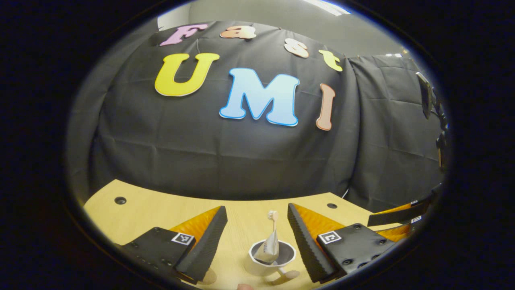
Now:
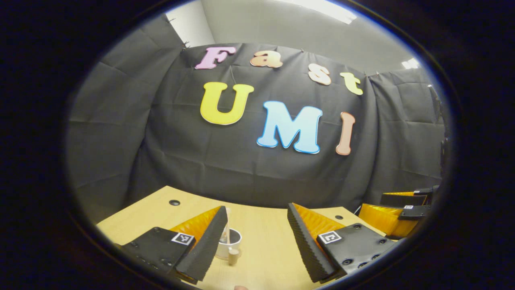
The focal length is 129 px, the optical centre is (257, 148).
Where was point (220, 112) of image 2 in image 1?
[177, 82]
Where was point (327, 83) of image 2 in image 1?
[305, 56]
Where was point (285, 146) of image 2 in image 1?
[256, 116]
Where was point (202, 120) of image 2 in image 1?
[156, 94]
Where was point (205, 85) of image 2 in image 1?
[165, 58]
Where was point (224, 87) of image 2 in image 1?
[186, 57]
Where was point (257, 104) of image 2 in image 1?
[222, 71]
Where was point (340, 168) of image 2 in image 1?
[322, 146]
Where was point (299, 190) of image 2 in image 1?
[276, 173]
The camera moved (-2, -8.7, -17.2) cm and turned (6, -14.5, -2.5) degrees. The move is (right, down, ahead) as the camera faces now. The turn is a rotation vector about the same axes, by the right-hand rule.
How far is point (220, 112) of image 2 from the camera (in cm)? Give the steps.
In image 1: (177, 82)
Lens distortion: too large to triangulate
Depth by eye ≈ 82.7 cm
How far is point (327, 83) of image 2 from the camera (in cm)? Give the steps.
In image 1: (305, 56)
Lens distortion: too large to triangulate
Depth by eye ≈ 78.8 cm
